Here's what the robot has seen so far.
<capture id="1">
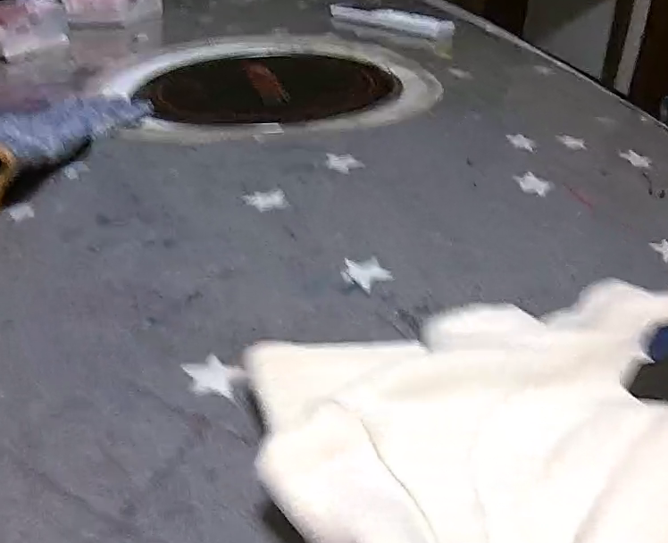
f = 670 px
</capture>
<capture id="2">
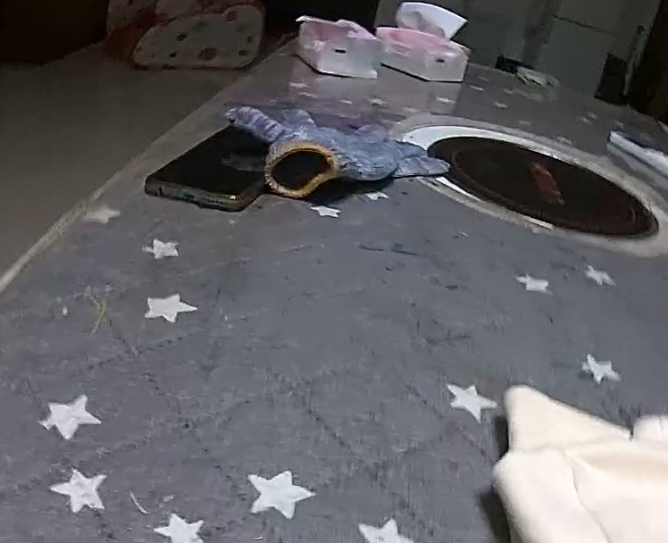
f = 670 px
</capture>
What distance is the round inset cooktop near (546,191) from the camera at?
Around 0.628 m
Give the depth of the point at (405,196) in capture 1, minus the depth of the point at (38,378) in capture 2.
0.109 m
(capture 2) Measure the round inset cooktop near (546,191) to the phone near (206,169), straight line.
Around 0.329 m
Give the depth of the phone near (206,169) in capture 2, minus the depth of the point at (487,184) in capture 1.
0.079 m
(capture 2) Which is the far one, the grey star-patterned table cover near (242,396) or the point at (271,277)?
The point at (271,277)
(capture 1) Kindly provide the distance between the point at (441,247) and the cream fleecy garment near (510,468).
Around 0.171 m
